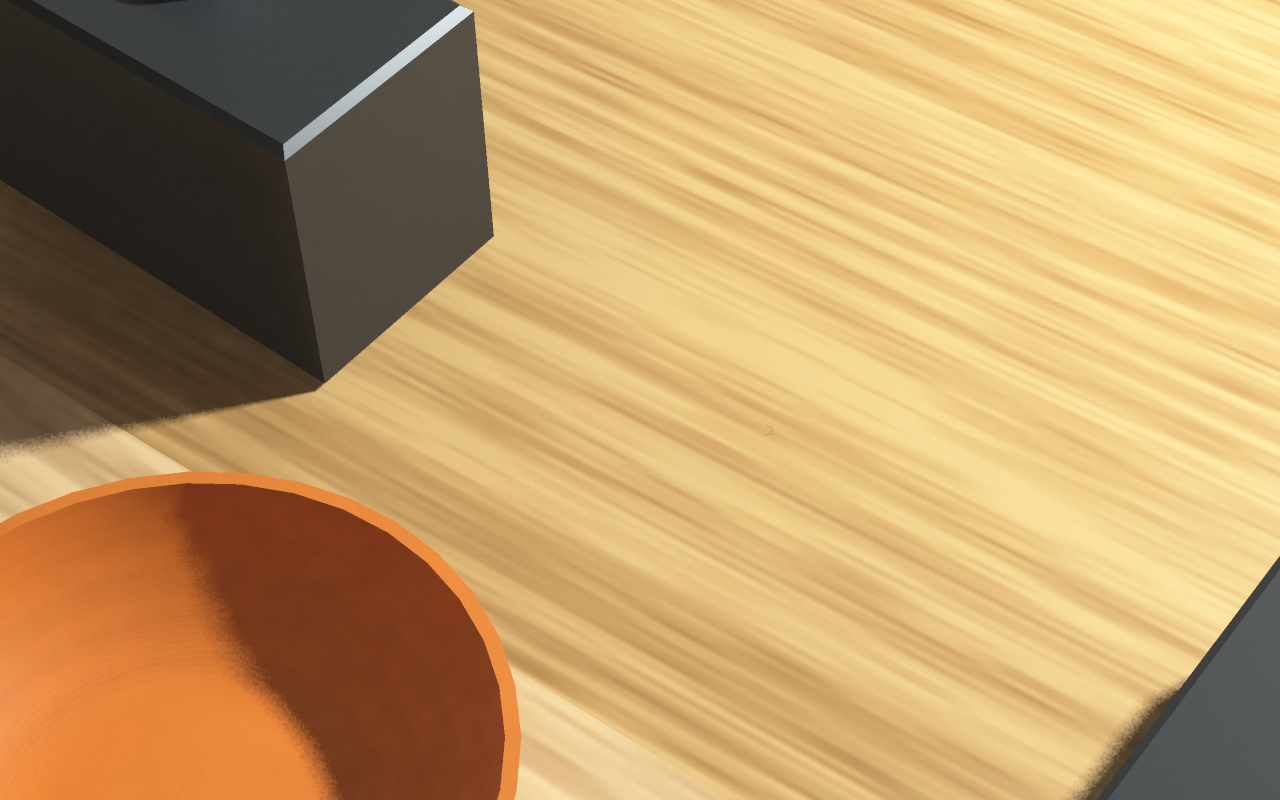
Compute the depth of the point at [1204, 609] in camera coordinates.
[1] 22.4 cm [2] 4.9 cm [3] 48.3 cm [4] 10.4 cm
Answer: [3]
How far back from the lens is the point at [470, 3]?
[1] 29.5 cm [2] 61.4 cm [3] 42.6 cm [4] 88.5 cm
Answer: [2]
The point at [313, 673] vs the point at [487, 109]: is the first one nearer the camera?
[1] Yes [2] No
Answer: [1]
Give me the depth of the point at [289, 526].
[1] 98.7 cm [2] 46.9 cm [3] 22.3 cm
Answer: [2]
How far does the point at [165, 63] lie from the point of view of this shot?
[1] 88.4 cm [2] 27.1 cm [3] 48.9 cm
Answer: [3]
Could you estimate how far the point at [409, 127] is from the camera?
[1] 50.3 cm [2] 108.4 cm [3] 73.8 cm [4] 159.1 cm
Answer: [1]
